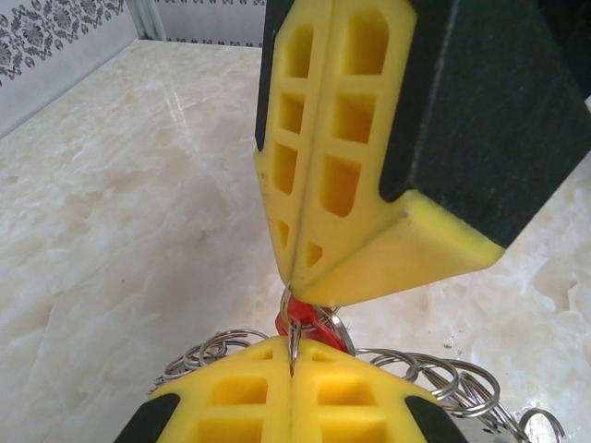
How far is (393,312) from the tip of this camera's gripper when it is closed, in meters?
0.193

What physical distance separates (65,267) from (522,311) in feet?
1.228

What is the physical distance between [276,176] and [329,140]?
22mm

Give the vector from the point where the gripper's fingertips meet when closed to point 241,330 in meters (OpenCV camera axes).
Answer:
(-0.035, 0.041, 0.164)

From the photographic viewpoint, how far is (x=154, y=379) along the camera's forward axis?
0.819 ft

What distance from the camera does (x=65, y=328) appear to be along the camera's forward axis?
281mm

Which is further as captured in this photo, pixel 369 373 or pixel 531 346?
pixel 531 346

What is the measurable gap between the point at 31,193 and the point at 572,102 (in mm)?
468

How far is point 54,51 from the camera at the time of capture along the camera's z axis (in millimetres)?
554

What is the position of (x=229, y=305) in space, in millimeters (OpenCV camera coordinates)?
(-47, 63, 283)

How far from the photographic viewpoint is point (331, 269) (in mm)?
68

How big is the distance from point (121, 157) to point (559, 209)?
0.453 m

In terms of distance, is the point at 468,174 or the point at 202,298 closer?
the point at 468,174

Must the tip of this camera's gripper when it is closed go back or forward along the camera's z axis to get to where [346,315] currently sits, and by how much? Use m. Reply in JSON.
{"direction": "forward", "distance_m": 0.175}

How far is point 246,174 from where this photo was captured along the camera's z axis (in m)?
0.383

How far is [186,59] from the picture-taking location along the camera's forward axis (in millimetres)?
582

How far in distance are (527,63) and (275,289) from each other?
0.252 m

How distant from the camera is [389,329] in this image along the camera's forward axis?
0.259 metres

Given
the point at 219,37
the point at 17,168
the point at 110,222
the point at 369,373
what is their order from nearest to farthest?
the point at 369,373
the point at 110,222
the point at 17,168
the point at 219,37

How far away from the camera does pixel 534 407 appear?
0.219m

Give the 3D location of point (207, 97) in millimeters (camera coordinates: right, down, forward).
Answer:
(-113, -175, 498)

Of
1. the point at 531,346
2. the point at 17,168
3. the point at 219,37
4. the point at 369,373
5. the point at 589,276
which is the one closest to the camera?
the point at 369,373

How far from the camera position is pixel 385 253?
0.060 meters

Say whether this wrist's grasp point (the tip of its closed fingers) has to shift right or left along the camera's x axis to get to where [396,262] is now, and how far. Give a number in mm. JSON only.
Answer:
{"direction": "right", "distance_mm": 18}

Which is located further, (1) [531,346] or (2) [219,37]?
(2) [219,37]

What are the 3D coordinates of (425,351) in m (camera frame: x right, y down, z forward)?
(0.093, 0.087, 0.247)

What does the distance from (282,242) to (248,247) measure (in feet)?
0.783
